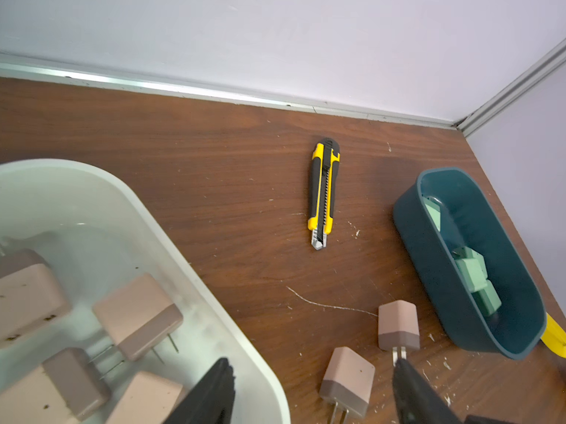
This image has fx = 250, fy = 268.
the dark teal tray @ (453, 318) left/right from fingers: 18.3 centimetres right
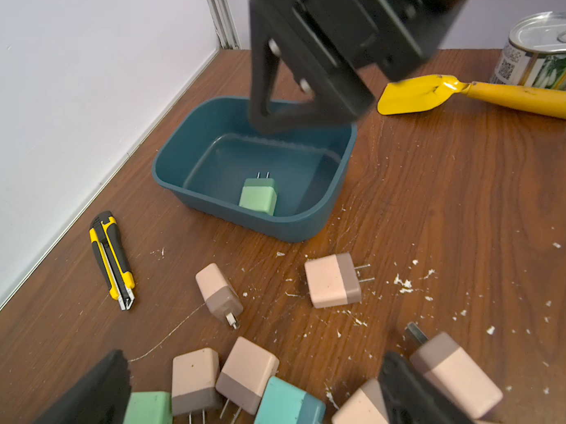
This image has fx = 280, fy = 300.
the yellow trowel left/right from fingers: 27.5 centimetres right
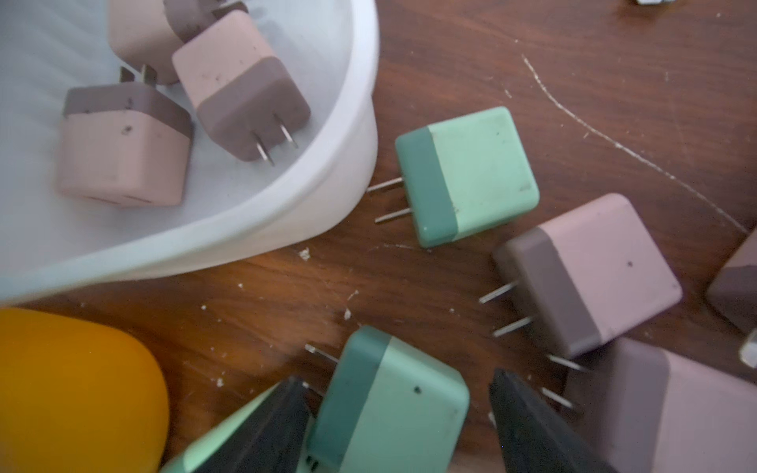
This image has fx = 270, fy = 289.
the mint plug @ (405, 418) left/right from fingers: 0.5 centimetres right
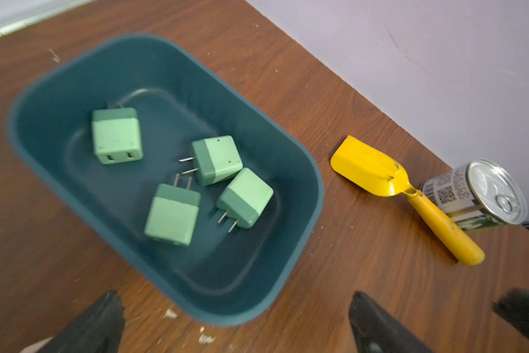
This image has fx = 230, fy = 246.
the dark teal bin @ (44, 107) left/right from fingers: 15.7 centimetres left
